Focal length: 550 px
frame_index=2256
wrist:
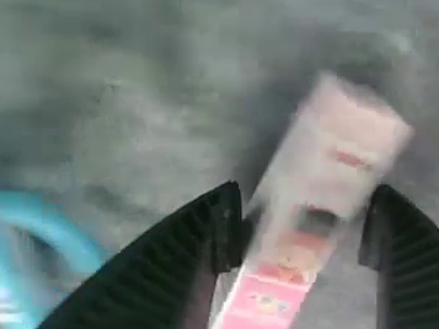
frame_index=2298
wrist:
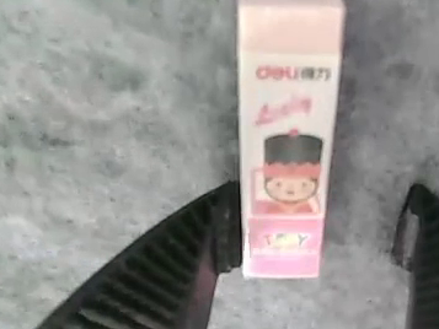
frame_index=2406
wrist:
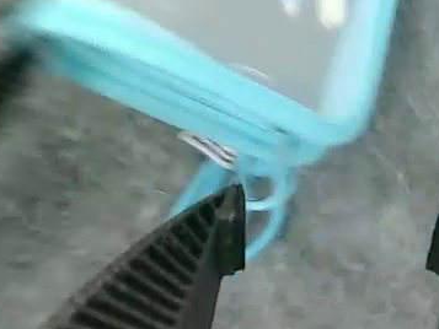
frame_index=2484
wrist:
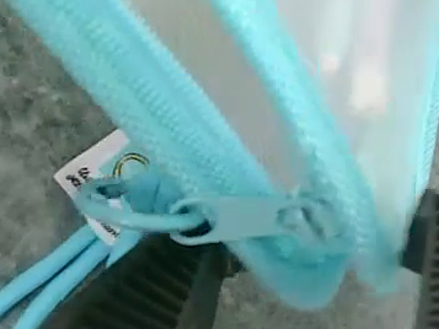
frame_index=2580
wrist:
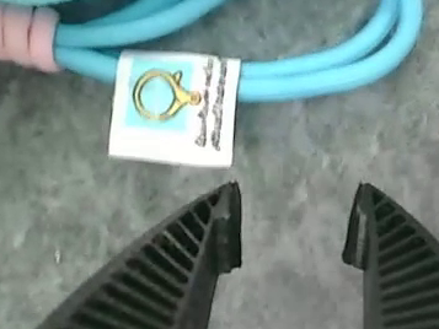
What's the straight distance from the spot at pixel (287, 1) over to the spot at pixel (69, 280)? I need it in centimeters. 9.5 cm
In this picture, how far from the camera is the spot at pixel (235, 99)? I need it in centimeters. 14.7 cm
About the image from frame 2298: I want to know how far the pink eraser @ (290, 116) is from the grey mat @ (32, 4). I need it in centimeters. 5.1 cm
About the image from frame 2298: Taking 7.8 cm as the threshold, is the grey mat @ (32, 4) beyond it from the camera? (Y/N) Y
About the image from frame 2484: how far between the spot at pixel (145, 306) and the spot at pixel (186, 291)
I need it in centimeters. 0.8 cm
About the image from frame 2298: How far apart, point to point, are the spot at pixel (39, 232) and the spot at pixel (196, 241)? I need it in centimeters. 4.7 cm
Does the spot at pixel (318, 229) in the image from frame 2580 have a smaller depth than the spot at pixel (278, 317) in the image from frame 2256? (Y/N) N
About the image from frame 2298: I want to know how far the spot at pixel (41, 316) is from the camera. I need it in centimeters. 15.8 cm
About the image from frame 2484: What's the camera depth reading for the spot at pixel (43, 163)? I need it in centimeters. 17.6 cm
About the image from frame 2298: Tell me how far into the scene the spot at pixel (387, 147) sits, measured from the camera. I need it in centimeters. 10.9 cm
